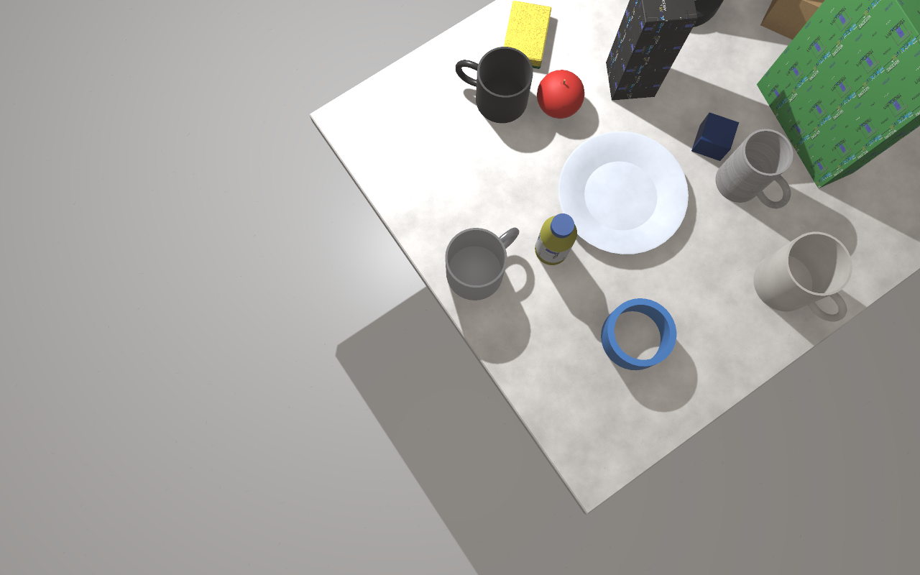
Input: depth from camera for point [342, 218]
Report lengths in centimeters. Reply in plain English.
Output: It's roughly 171.2 centimeters from the lens.
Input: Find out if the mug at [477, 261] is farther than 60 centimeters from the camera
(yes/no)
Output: Yes
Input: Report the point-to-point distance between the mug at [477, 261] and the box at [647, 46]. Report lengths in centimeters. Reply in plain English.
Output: It's about 37.3 centimeters.
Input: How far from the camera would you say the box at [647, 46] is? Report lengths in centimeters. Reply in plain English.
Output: The camera is 97.5 centimeters from the box at [647, 46].
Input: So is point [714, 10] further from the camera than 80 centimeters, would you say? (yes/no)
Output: Yes
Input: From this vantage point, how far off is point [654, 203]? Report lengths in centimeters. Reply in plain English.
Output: About 108.1 centimeters from the camera.
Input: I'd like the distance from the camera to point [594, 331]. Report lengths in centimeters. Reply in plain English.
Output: 104.2 centimeters.
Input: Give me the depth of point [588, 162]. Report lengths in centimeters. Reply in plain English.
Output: Depth: 108.8 centimeters.
